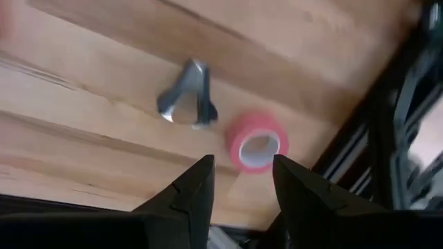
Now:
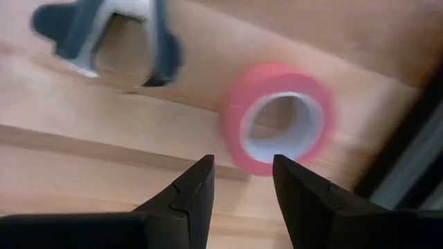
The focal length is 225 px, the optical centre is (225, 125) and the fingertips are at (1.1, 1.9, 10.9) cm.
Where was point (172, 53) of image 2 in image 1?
[210, 111]
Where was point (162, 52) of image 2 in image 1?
[205, 110]
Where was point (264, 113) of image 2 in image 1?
[252, 140]
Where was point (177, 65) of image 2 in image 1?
[214, 119]
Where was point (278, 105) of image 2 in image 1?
[258, 136]
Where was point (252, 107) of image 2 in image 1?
[244, 138]
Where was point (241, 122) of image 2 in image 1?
[240, 144]
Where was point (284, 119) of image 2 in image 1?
[261, 144]
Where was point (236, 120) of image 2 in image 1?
[237, 143]
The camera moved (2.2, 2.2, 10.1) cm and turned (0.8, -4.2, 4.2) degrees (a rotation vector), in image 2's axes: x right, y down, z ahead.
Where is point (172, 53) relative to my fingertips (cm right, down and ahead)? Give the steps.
Match in image 1: (210, 111)
Lens distortion: small
Without the rotation = (210, 111) rotated by (-0.8, 4.2, -4.2) degrees = (226, 115)
Parallax in y = 115 - 53 = 62 px
Pixels from centre = 115 - 125 = -10 px
Depth = (focal length · move down - pixels from centre · move ahead) / parallax = (225 · 2.2 - (-10) · 10.1) / 62 = (495 - (-101)) / 62 = 596 / 62 = 9.6 cm
Right of the camera = (x - centre x) · depth / focal length = (172 - 225) · 9.6 / 225 = -2.3 cm
Down from the camera = (y - centre y) · depth / focal length = (53 - 125) · 9.6 / 225 = -3.1 cm
Offset = (right, down, depth) - fingertips = (-2.3, -3.1, 9.6) - (1.1, 1.9, 10.9) = (-3.4, -5.0, -1.3) cm
Would closing now pinch that exact spot? no
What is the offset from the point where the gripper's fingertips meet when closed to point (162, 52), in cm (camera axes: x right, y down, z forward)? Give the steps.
Match in image 1: (205, 110)
Lens distortion: small
Without the rotation = (205, 110) rotated by (-0.8, 4.2, -4.2) degrees = (221, 114)
Parallax in y = 114 - 52 = 62 px
Pixels from centre = 114 - 125 = -11 px
Depth = (focal length · move down - pixels from centre · move ahead) / parallax = (225 · 2.2 - (-11) · 10.1) / 62 = (495 - (-111.1)) / 62 = 606.1 / 62 = 9.8 cm
Right of the camera = (x - centre x) · depth / focal length = (162 - 225) · 9.8 / 225 = -2.7 cm
Down from the camera = (y - centre y) · depth / focal length = (52 - 125) · 9.8 / 225 = -3.2 cm
Offset = (right, down, depth) - fingertips = (-2.7, -3.2, 9.8) - (1.1, 1.9, 10.9) = (-3.8, -5.1, -1.1) cm
Would closing now pinch that exact spot? no
